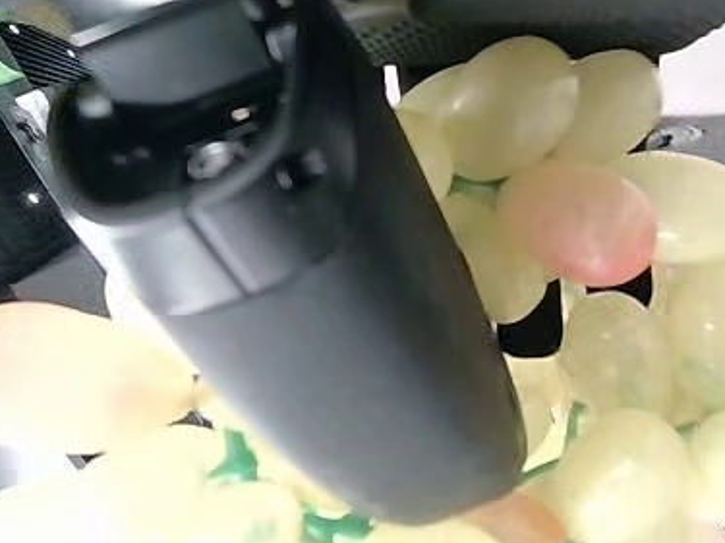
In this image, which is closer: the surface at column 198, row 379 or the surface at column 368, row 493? surface at column 368, row 493
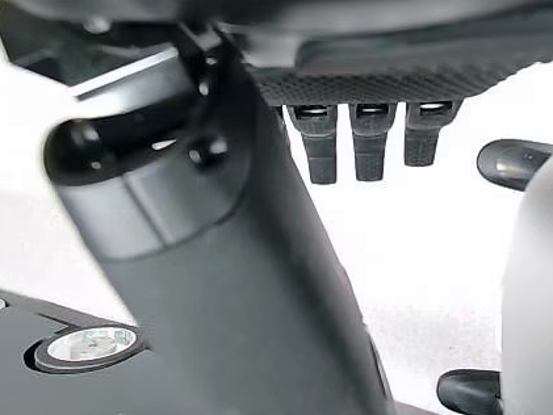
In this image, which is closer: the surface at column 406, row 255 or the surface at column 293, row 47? surface at column 293, row 47
